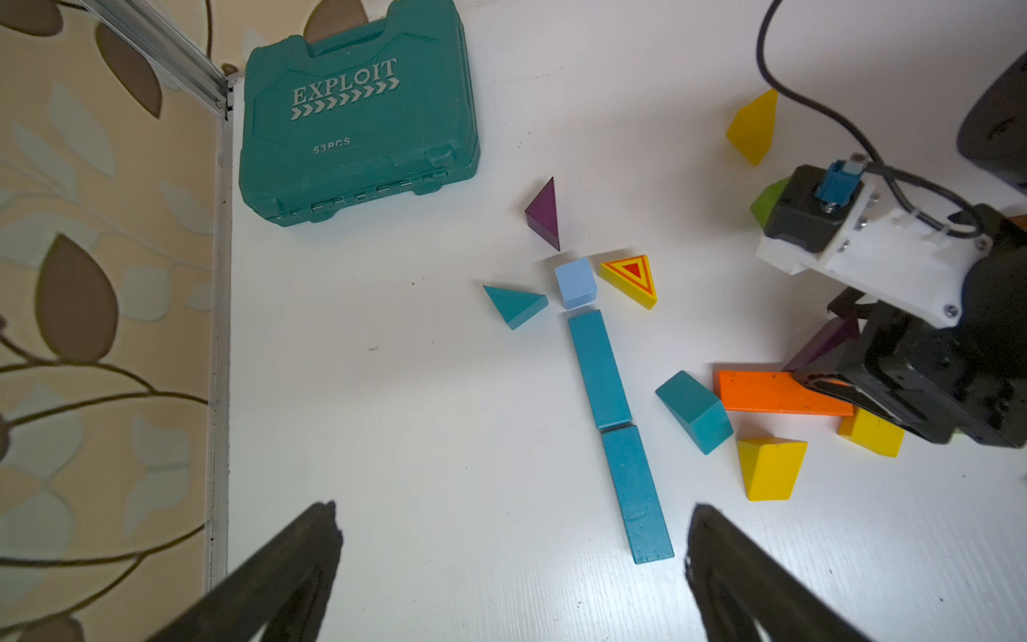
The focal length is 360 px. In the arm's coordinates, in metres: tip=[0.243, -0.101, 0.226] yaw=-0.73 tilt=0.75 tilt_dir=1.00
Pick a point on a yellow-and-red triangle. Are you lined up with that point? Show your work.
Yellow-and-red triangle: pixel (633, 268)
Going straight down, the gripper lands at: (552, 456)
Gap right in the picture ~ 0.074 m
Gap up in the picture ~ 0.140 m
Picture right, in the arm's axes = (cos(yaw), sin(yaw)) = (cos(-0.73), sin(-0.73)) = (0.745, -0.667)
Picture up, in the arm's axes = (-sin(yaw), cos(yaw)) = (0.667, 0.745)
Move = gap right * picture right + gap up * picture up = 0.074 * (0.745, -0.667) + 0.140 * (0.667, 0.745) = (0.149, 0.055) m
Goal = tip + move = (0.243, -0.101) + (0.149, 0.055) = (0.392, -0.046) m
Length of the move = sqrt(0.149**2 + 0.055**2) = 0.159 m
Lined up (within 0.02 m)? 0.159 >= 0.02, so no
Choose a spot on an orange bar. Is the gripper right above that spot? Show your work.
Orange bar: pixel (750, 391)
Going straight down, the gripper lands at: (552, 456)
Gap right in the picture ~ 0.153 m
Gap up in the picture ~ 0.046 m
Picture right, in the arm's axes = (cos(yaw), sin(yaw)) = (cos(-0.73), sin(-0.73)) = (0.745, -0.667)
Picture up, in the arm's axes = (-sin(yaw), cos(yaw)) = (0.667, 0.745)
Move = gap right * picture right + gap up * picture up = 0.153 * (0.745, -0.667) + 0.046 * (0.667, 0.745) = (0.145, -0.068) m
Goal = tip + move = (0.243, -0.101) + (0.145, -0.068) = (0.388, -0.169) m
Length of the move = sqrt(0.145**2 + (-0.068)**2) = 0.160 m
Lined up (within 0.02 m)? 0.160 >= 0.02, so no
